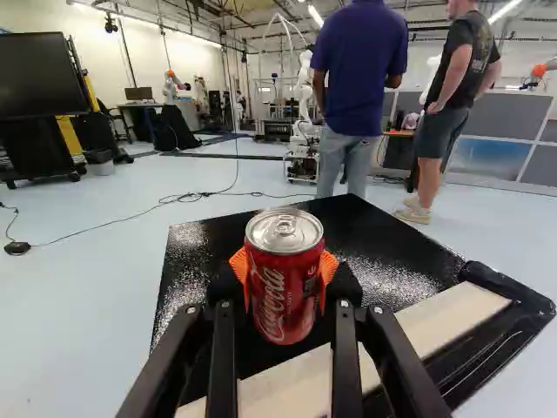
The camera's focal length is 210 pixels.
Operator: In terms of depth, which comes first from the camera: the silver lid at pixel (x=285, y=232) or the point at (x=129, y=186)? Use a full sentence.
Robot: In this photo, of the silver lid at pixel (x=285, y=232) and the point at (x=129, y=186), the one closer to the camera is the silver lid at pixel (x=285, y=232).
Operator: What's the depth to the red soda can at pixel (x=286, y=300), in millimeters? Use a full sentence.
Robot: In this image, the depth of the red soda can at pixel (x=286, y=300) is roughly 152 millimetres.
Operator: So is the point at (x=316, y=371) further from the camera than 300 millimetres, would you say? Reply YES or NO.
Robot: NO.
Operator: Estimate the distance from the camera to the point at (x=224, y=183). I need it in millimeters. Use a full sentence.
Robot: The point at (x=224, y=183) lies at roughly 2982 millimetres from the camera.
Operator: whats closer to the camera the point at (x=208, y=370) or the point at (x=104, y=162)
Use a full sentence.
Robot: Of the point at (x=208, y=370) and the point at (x=104, y=162), the one in front from the camera's view is the point at (x=208, y=370).
